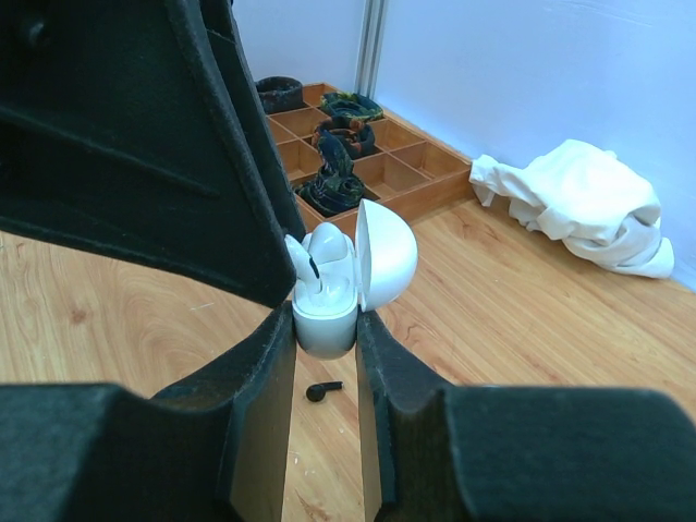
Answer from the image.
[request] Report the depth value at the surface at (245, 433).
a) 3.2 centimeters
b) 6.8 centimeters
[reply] b)
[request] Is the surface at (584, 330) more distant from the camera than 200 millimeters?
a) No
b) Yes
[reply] b)
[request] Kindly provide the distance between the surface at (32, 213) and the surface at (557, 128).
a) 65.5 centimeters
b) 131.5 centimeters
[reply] a)
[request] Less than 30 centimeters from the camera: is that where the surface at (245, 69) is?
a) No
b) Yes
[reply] b)
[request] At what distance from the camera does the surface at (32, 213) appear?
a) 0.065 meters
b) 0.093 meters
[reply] b)
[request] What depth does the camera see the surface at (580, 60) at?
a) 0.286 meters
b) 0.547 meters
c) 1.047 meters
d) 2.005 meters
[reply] b)
